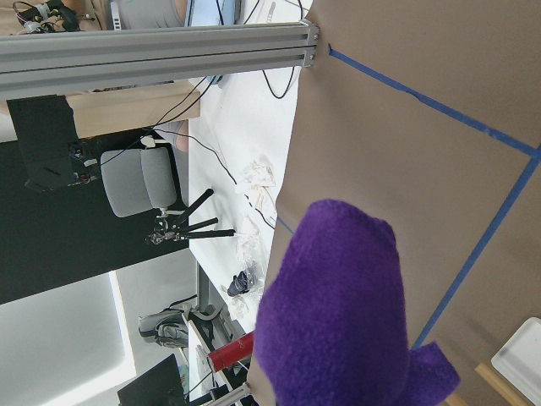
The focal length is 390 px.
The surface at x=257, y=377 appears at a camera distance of 129.0 centimetres.
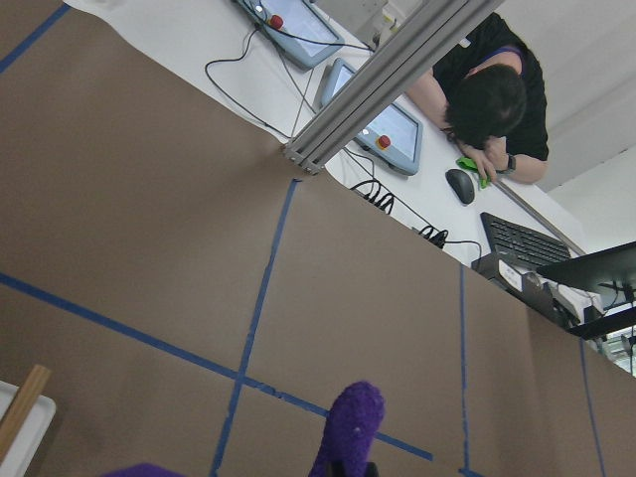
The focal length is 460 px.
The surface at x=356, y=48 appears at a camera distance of 108.1 centimetres.
